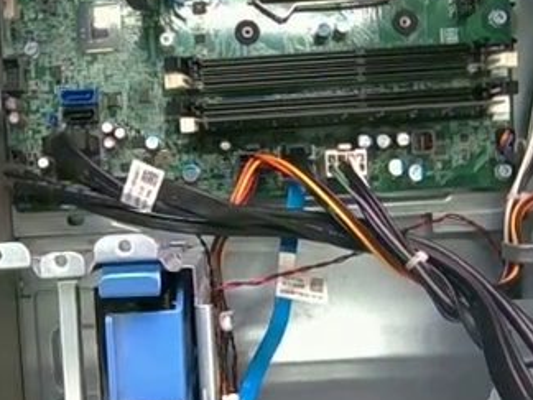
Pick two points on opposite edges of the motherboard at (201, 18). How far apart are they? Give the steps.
Physical span ≈ 24.5 cm
Edge pixels: (0, 18), (510, 18)
Span in the image = 510 - 0 = 510 px
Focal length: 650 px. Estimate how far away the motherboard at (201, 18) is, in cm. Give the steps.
Distance = focal length · physical span / span in the image = 650 · 24.5 / 510 = 31.2 cm
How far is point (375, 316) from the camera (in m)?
0.336
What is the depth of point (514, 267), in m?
0.289
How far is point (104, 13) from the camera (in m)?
0.317
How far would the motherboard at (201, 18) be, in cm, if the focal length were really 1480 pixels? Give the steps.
Distance = focal length · physical span / span in the image = 1480 · 24.5 / 510 = 71.1 cm
